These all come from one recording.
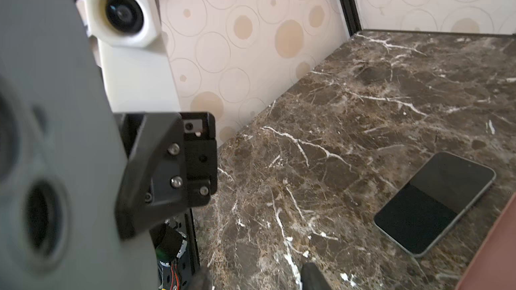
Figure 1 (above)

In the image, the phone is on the right.
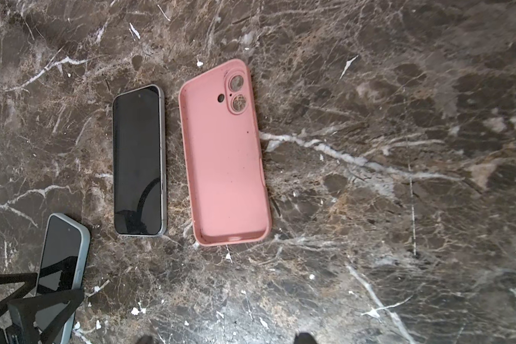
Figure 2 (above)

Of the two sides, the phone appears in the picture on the left.
